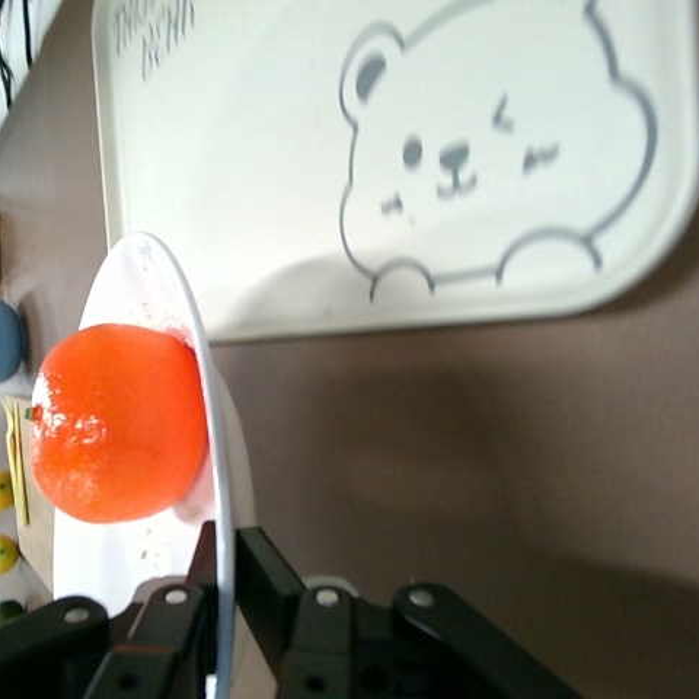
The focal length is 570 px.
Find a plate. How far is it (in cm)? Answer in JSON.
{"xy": [104, 561], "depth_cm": 27.5}
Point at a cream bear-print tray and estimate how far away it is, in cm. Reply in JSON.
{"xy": [345, 166], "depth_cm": 22.3}
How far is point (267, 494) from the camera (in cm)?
28.9
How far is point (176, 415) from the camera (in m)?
0.20
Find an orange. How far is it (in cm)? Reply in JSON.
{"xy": [120, 437], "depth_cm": 19.1}
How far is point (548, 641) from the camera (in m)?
0.17
